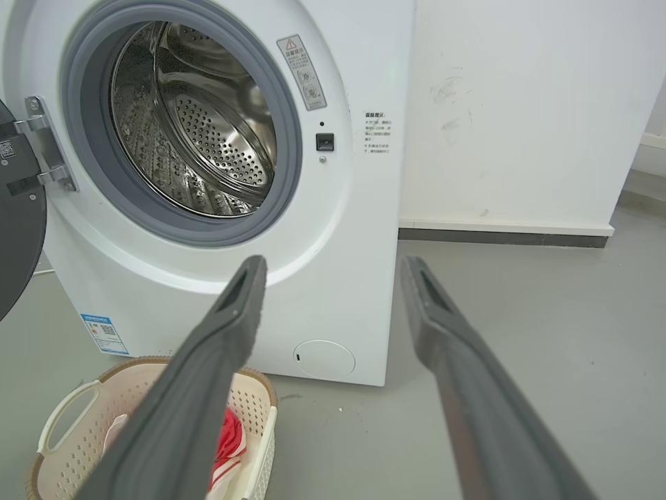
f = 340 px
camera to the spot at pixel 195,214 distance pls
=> It's 60.5 centimeters away.
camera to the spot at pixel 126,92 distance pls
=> It's 68.5 centimeters away.
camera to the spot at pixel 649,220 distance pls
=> It's 121.0 centimeters away.
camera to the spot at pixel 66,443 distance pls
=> It's 47.1 centimeters away.
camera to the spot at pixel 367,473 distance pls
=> It's 55.8 centimeters away.
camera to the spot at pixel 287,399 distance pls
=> It's 67.3 centimeters away.
